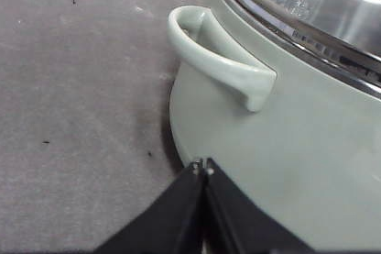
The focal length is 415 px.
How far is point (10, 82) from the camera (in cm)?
33.6
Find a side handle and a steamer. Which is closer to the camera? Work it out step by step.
Side handle: at (219, 55), depth ≈ 22.9 cm
Steamer: at (333, 143), depth ≈ 20.1 cm
Depths: 20.1 < 22.9
Closer to the camera: steamer
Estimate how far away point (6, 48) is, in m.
0.371
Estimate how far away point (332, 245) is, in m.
0.224
